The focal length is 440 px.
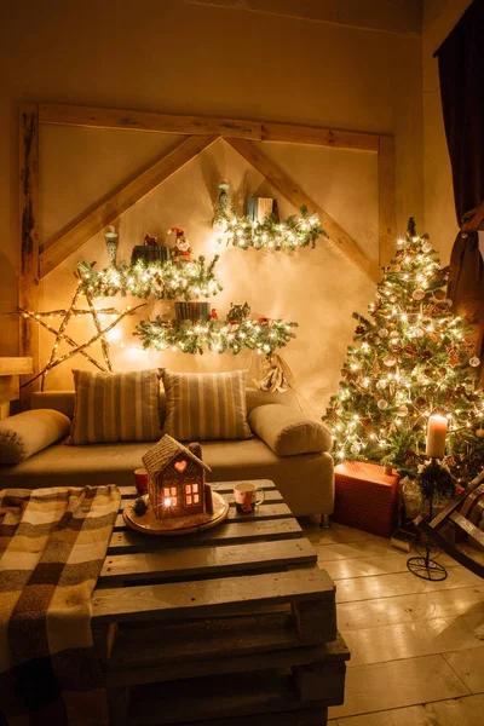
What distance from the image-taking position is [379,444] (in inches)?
110

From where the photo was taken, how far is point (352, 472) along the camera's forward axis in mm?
2607

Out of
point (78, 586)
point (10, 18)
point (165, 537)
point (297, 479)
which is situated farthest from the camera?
point (10, 18)

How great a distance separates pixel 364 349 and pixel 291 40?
8.75ft

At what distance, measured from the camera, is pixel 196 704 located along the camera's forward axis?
4.00 ft

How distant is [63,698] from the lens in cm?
113

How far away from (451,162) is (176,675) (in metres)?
3.49

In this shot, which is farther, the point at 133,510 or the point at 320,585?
the point at 133,510

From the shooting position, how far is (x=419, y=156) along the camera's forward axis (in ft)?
12.4

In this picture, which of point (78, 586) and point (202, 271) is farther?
point (202, 271)

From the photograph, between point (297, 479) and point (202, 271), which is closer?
point (297, 479)

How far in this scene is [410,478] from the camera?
2398mm

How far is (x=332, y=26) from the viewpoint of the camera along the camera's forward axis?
11.9 feet

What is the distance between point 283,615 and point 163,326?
2202 millimetres

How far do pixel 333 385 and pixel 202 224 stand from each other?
170 cm

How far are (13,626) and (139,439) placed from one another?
1.63m

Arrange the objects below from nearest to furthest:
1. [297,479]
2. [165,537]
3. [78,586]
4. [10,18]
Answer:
[78,586], [165,537], [297,479], [10,18]

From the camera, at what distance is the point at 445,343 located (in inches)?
105

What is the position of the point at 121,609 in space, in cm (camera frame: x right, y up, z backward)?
(-32, -65, -116)

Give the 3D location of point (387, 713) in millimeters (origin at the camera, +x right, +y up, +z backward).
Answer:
(446, -1072, -1334)

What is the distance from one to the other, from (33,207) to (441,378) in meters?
3.06

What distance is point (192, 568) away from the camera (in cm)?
131

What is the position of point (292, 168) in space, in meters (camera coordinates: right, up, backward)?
(0.41, 1.59, -3.58)
